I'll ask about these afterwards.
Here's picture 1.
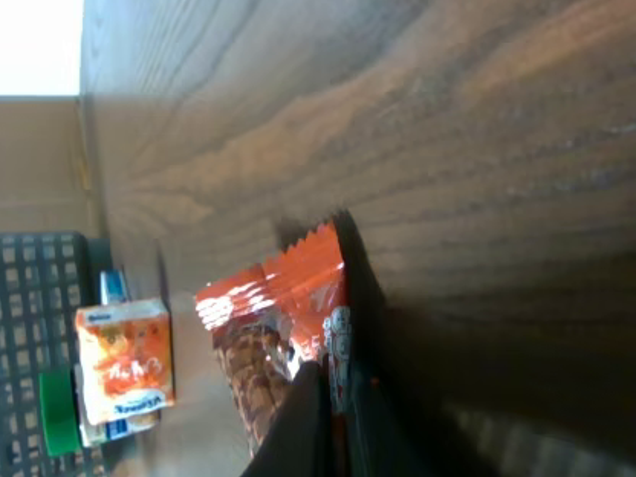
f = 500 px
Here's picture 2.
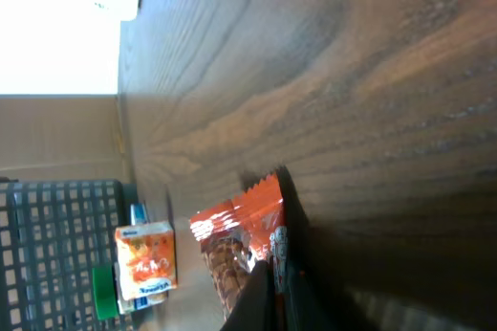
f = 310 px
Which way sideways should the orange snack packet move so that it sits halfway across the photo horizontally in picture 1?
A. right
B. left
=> A
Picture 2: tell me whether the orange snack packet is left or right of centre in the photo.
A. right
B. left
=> B
